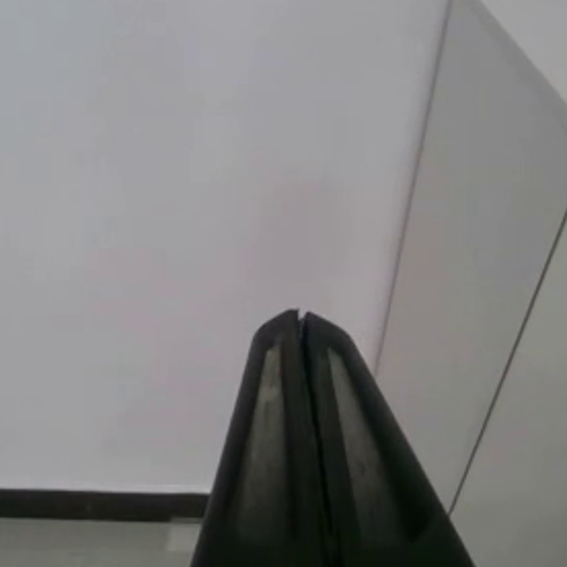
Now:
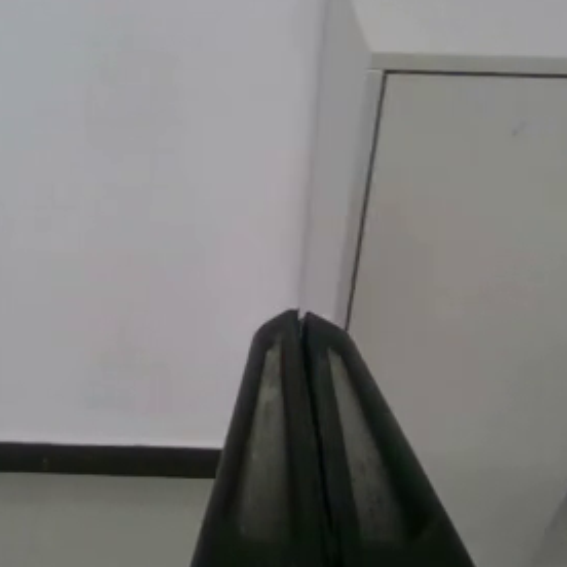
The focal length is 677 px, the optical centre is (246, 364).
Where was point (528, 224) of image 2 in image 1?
out of view
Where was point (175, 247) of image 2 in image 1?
[247, 293]
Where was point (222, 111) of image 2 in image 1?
[310, 150]
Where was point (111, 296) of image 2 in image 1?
[174, 343]
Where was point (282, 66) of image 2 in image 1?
[381, 102]
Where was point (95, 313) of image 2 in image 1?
[154, 360]
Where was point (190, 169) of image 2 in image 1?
[269, 211]
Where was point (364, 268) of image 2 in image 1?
[525, 354]
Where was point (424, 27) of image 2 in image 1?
out of view
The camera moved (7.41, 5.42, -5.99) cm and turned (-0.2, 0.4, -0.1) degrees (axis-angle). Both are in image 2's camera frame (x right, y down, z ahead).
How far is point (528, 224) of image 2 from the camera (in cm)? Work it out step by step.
In image 1: out of view, so can't triangulate
Depth by eye ~ 40.8 cm
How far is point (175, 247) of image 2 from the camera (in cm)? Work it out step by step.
In image 1: (247, 293)
Lens distortion: small
Without the rotation = (247, 293) rotated by (0.2, -0.4, 0.1) degrees = (242, 291)
Shift in x = 242 - 175 = 67 px
Pixels from centre = 242 - 246 = -4 px
Depth = (focal length * move right - pixels from centre * move ahead) / shift = (677 * 7.41 - (-4) * (-5.99)) / 67 = (5016.57 - 23.96) / 67 = 4992.61 / 67 = 74.5 cm
